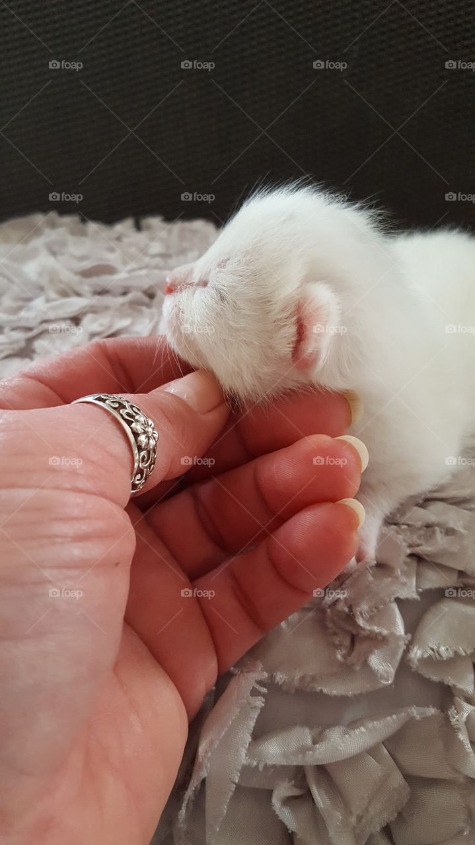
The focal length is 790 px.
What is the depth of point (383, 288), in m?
0.183
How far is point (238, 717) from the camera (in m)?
0.160
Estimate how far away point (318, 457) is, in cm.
16.8
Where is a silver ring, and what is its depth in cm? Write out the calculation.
Pixel: (133, 433)
Edges: (109, 393), (151, 473)
Apparent size = sqrt((151 - 109)**2 + (473 - 393)**2) = 90 px
Real size ~ 1.8 cm
Depth = focal length * real size / apparent size = 790 * 1.8 / 90 = 15.8 cm
